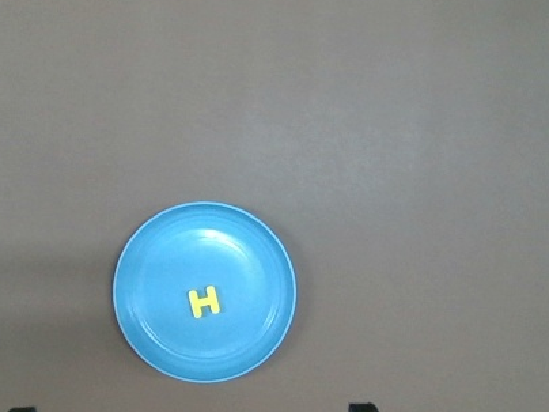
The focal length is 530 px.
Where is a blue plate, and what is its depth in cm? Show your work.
Location: (241, 239)
Edges: (112, 292), (296, 292)
Span in pixels = 296 - 112 = 184 px
Real span ≈ 20.0 cm
Depth = focal length * real span / span in pixels = 530 * 20.0 / 184 = 57.6 cm
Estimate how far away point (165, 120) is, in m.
0.585
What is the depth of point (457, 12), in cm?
58.2
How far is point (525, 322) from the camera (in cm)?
59.5
